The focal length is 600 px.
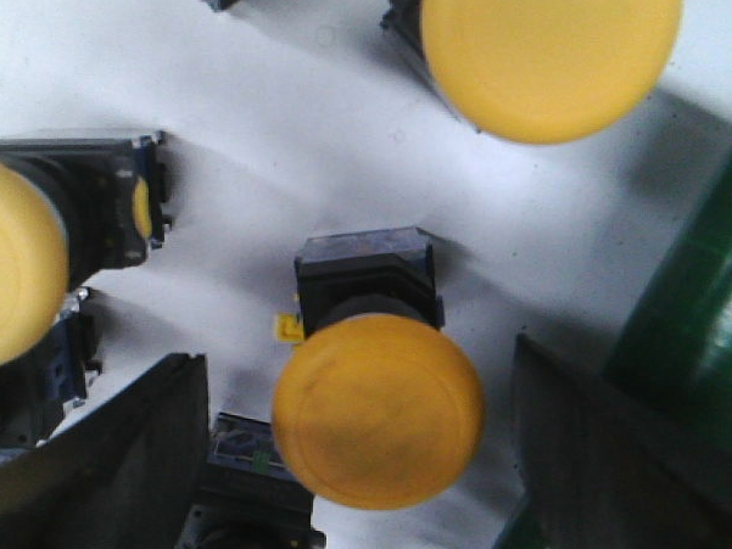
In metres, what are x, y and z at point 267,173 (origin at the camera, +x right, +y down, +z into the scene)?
(-0.028, -0.029, 0.168)

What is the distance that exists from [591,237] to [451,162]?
0.05 metres

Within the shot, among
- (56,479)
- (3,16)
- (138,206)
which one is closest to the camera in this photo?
(56,479)

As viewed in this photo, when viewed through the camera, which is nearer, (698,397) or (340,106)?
(698,397)

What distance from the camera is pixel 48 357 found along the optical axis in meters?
0.15

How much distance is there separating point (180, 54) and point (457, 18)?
96mm

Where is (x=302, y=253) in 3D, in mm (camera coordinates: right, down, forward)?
(-17, -5, 157)

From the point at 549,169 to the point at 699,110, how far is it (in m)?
0.04

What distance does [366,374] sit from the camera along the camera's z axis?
10.3cm

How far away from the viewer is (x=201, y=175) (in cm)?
16.7

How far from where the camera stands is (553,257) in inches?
7.02

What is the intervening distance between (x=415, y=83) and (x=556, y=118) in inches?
3.01

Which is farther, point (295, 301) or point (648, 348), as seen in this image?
point (295, 301)

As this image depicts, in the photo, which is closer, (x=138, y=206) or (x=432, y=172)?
(x=138, y=206)

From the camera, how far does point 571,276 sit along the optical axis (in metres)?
0.18

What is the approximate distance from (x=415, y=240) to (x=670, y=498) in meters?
0.10

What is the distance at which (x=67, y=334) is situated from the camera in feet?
0.53

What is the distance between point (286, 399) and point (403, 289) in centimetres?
4.8

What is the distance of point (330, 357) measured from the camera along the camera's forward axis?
0.338 feet

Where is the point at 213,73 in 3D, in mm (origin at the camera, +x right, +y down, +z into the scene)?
(-41, -54, 159)

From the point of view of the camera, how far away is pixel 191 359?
11.5cm

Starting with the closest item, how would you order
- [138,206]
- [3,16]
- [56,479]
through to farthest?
[56,479] < [138,206] < [3,16]

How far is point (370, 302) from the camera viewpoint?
0.437 feet
